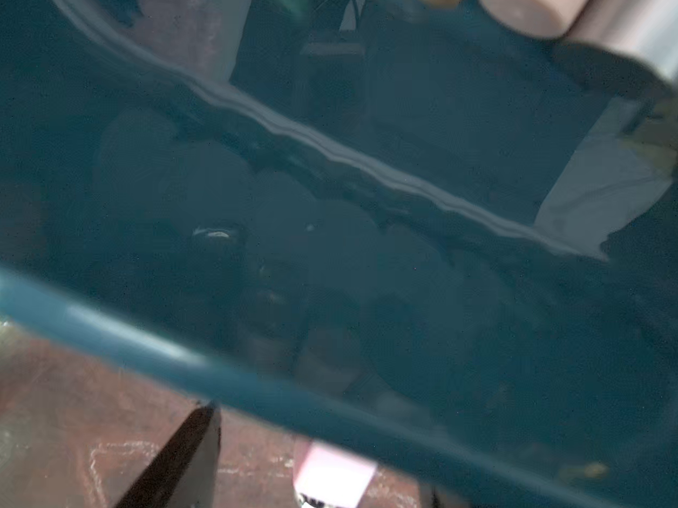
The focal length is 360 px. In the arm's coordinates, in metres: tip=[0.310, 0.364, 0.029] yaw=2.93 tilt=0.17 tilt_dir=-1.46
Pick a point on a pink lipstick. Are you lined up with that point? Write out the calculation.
Pink lipstick: pixel (331, 475)
Spot straight below the gripper: (319, 370)
Offset right in the image: about 0.005 m
Offset up in the image: about -0.018 m
Image right, in the arm's axes = (cos(yaw), sin(yaw)) = (cos(2.93), sin(2.93)) = (-0.978, 0.210)
Image up, in the arm's axes = (-sin(yaw), cos(yaw)) = (-0.210, -0.978)
Move = offset right * image right + offset up * image up = 0.005 * (-0.978, 0.210) + (-0.018) * (-0.210, -0.978) = (-0.001, 0.019) m
Target = tip + move = (0.310, 0.364) + (-0.001, 0.019) = (0.309, 0.383) m
Distance to move = sqrt((-0.001)^2 + 0.019^2) = 0.019 m
Lined up (within 0.02 m)? 0.019 < 0.02, so yes
